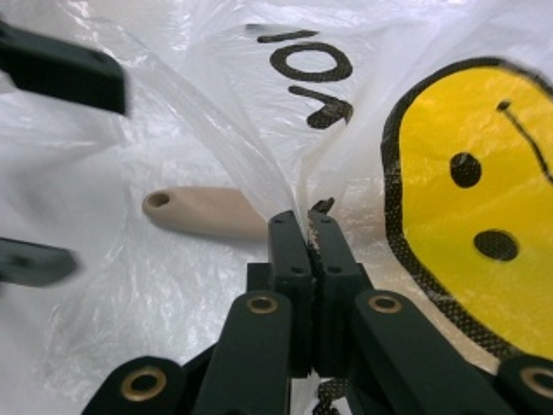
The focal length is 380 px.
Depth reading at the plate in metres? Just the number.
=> not in this picture
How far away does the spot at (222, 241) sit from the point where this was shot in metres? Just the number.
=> 0.177
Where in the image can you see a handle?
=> (206, 211)
